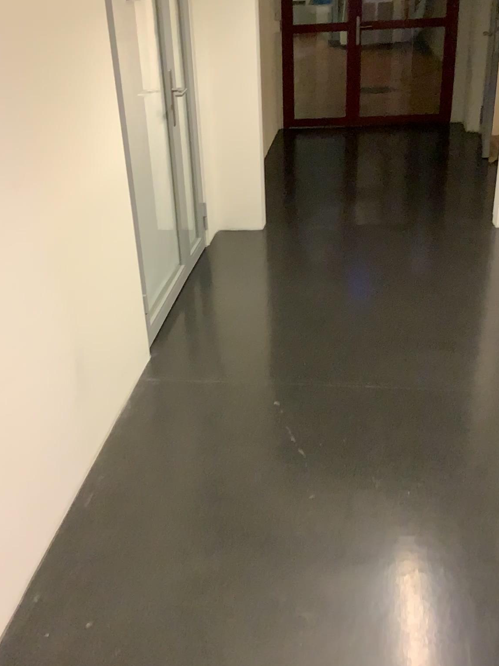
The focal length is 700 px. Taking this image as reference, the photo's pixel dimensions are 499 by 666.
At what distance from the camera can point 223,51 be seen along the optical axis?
13.7 ft

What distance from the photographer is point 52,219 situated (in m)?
2.14

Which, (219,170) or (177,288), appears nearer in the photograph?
(177,288)

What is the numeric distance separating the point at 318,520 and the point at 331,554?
0.14 metres

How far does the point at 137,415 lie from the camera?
109 inches

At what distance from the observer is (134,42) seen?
3.11m

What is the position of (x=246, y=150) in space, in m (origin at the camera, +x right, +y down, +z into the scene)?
(-0.02, -1.20, 4.53)

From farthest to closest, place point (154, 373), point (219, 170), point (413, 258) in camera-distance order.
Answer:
point (219, 170), point (413, 258), point (154, 373)

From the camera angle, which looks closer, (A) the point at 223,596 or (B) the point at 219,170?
(A) the point at 223,596

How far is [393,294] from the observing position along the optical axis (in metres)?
3.70

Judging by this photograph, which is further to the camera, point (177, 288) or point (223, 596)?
point (177, 288)

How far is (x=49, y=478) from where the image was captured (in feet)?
7.16

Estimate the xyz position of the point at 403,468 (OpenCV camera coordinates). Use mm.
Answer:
(528, 463, 2427)

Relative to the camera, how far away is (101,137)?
2534 mm

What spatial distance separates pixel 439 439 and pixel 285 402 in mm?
609

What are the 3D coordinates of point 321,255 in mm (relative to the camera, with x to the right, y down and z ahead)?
(438, -472, 4237)

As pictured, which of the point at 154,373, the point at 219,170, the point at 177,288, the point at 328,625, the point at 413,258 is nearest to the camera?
the point at 328,625

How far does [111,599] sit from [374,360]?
1.59 m

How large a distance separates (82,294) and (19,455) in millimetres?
664

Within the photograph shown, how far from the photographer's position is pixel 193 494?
2344 millimetres

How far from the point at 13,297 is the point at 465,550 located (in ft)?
4.85

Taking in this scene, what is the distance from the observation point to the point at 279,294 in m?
3.75

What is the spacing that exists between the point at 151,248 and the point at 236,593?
1896 millimetres
